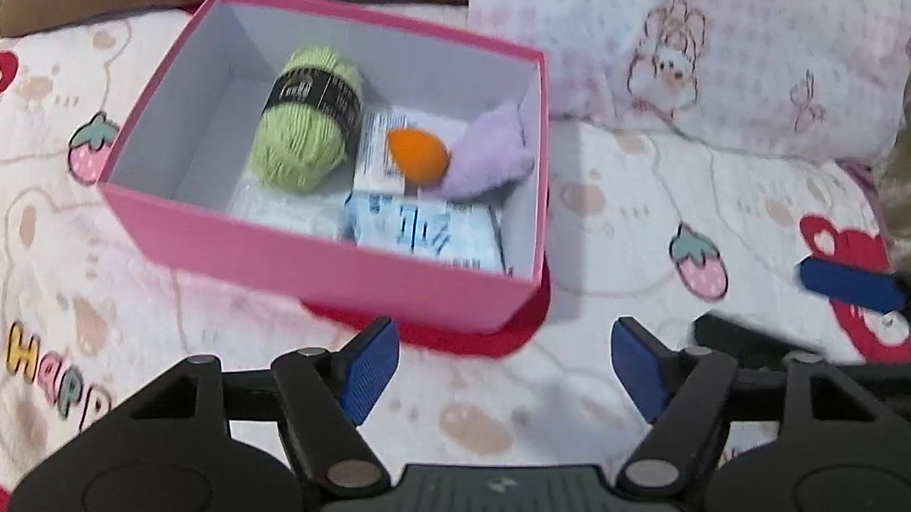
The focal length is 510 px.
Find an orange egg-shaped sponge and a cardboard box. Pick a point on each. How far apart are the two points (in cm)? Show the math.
Orange egg-shaped sponge: pixel (419, 155), depth ≈ 38.9 cm
Cardboard box: pixel (174, 170), depth ≈ 35.0 cm
Offset in the image plane ≈ 20.0 cm
Depth offset = 38.9 - 35.0 = 3.9 cm
Distance = sqrt(offset in the image plane^2 + depth offset^2) = sqrt(20.0^2 + 3.9^2) = 20.4 cm
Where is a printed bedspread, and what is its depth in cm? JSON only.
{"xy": [665, 228], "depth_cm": 48.5}
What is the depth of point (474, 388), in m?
0.34
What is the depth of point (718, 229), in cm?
50.3
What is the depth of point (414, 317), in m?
0.35
